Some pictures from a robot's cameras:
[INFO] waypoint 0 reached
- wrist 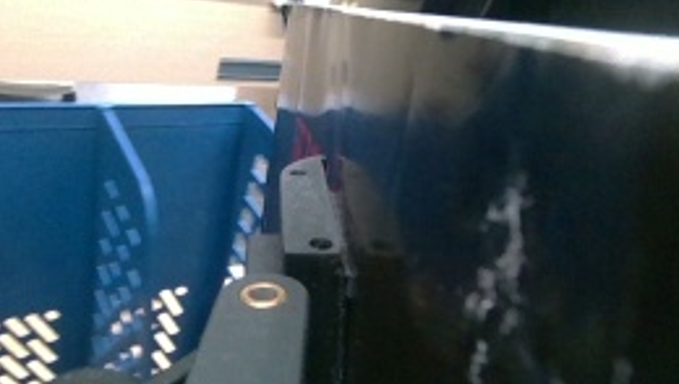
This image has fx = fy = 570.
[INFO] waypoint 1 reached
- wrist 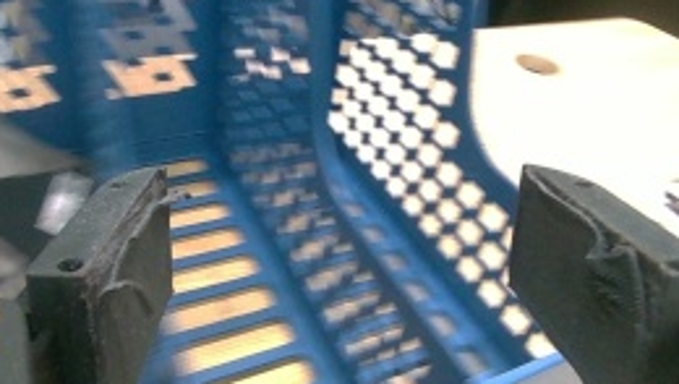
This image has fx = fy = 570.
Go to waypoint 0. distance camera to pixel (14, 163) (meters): 0.26
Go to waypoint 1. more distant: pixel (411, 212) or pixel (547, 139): pixel (547, 139)
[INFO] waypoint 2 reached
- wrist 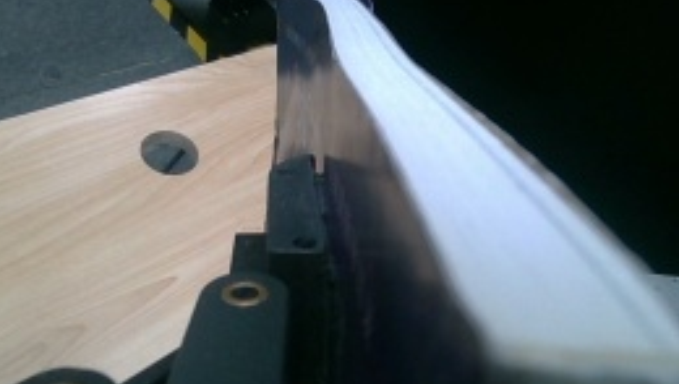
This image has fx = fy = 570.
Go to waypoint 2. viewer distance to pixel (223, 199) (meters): 0.46
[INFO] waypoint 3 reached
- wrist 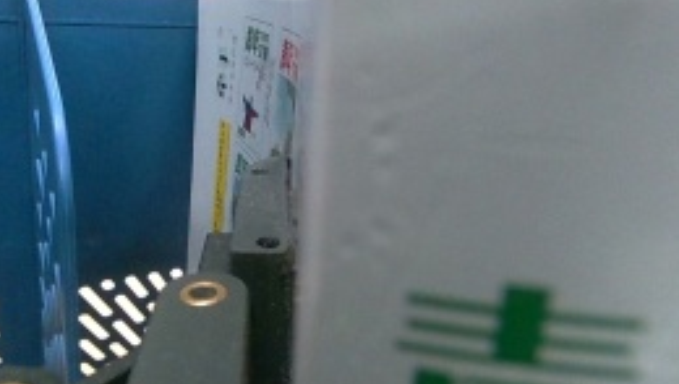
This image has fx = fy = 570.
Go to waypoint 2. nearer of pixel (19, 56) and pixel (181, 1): pixel (19, 56)
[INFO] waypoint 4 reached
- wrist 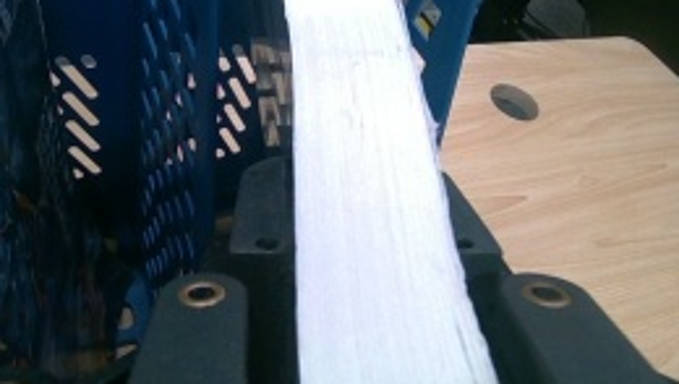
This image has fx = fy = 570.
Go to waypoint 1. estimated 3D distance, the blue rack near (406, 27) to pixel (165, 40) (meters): 0.14
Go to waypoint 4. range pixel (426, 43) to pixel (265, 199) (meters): 0.12
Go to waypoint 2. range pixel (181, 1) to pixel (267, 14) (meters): 0.26
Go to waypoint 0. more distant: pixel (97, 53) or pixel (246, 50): pixel (246, 50)
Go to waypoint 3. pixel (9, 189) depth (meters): 0.19
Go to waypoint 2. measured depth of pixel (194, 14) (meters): 1.54
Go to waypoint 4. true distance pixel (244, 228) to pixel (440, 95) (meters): 0.13
